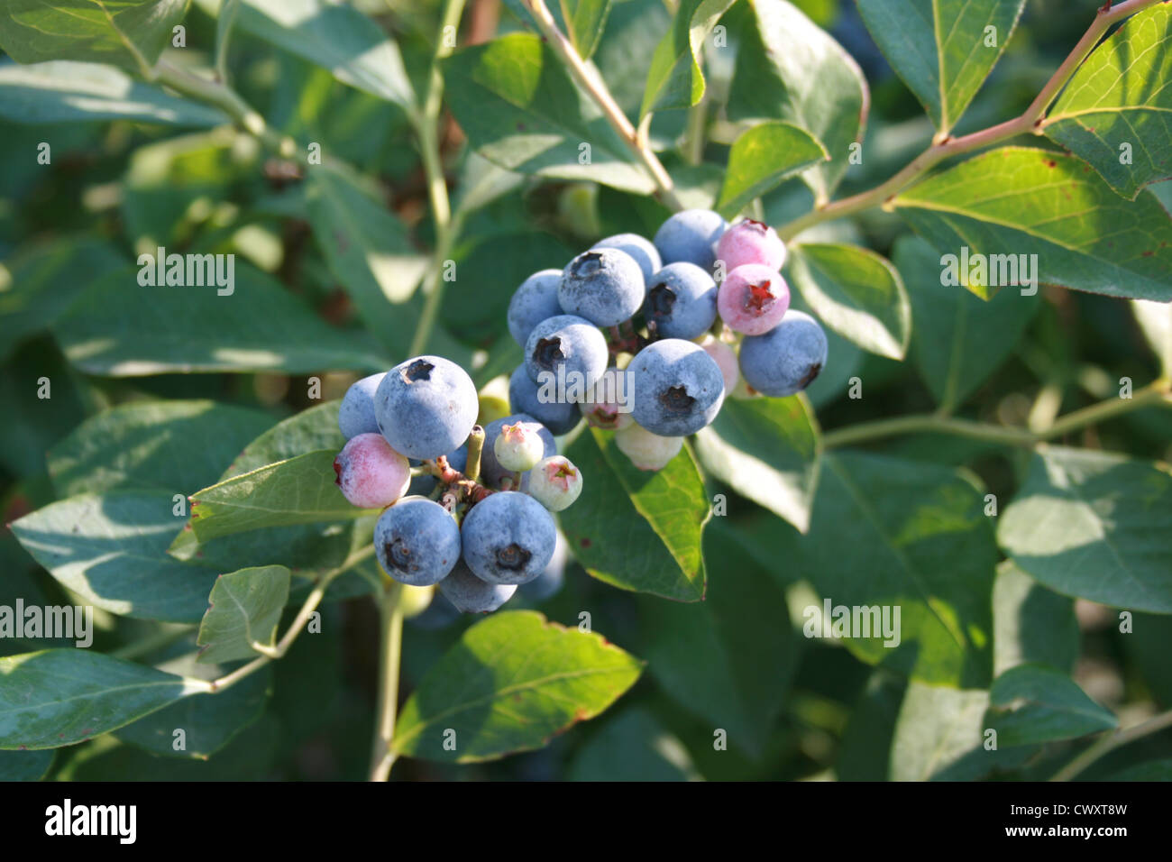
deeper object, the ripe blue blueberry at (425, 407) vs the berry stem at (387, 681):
The berry stem.
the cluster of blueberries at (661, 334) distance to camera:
19.6 cm.
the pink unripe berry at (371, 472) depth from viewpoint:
17.9 cm.
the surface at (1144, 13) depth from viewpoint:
19.4 cm.
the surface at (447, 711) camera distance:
23.3 cm.
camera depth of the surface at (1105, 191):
20.6 cm.
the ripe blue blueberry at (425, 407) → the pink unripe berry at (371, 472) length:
1.3 cm.
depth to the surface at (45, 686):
19.6 cm.
